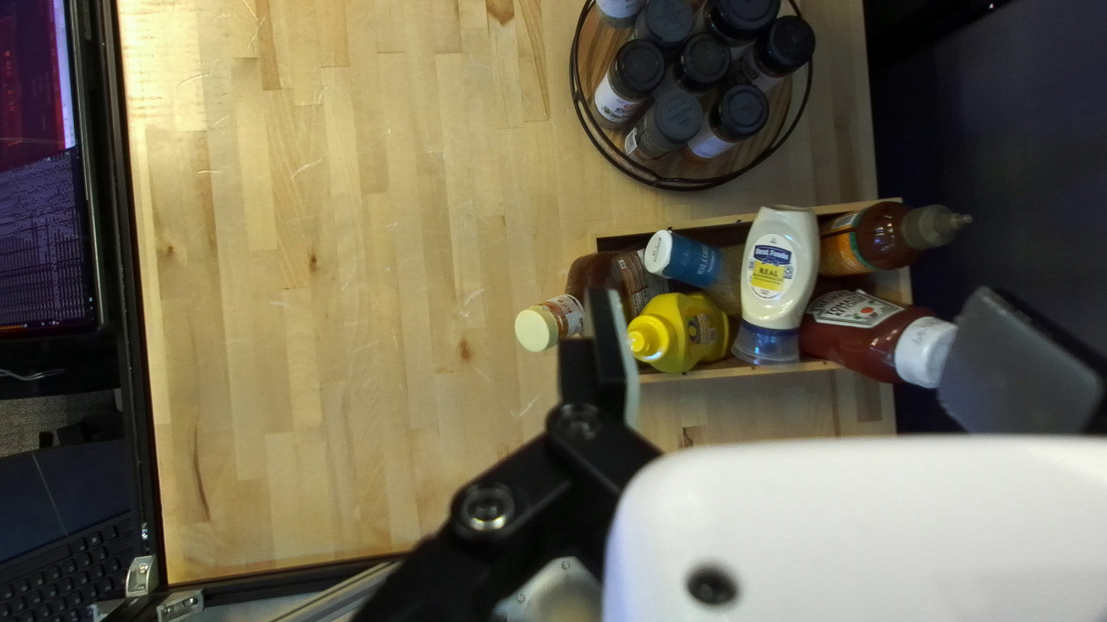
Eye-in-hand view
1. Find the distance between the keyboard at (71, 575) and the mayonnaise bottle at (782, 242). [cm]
90.6 cm
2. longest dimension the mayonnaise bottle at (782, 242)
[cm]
13.8 cm
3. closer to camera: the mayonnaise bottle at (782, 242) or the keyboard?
the mayonnaise bottle
